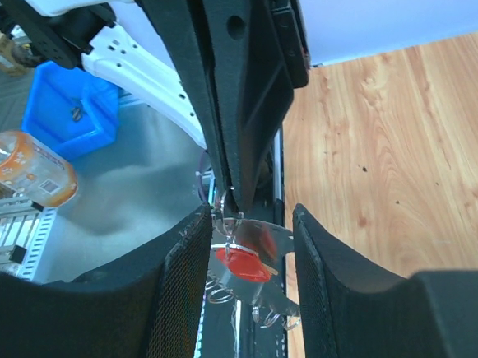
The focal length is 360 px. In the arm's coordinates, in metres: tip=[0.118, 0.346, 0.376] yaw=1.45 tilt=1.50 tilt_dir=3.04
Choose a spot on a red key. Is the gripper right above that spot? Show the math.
Red key: pixel (241, 264)
Where the gripper would land: (337, 348)
Offset right in the image ~ -0.016 m
Offset up in the image ~ -0.009 m (measured in the arm's xy plane; from this camera angle, the point appears above the landing spot)
Image right, in the arm's axes = (cos(yaw), sin(yaw)) = (cos(1.45), sin(1.45)) = (0.121, 0.993)
Image up, in the arm's axes = (-sin(yaw), cos(yaw)) = (-0.993, 0.121)
Move = offset right * image right + offset up * image up = -0.016 * (0.121, 0.993) + (-0.009) * (-0.993, 0.121) = (0.007, -0.017) m
New position = tip + move = (0.118, 0.346) + (0.007, -0.017) = (0.125, 0.329) m
Distance to move = sqrt(0.007**2 + (-0.017)**2) = 0.018 m
Lined up (within 0.02 m)? 0.018 < 0.02, so yes
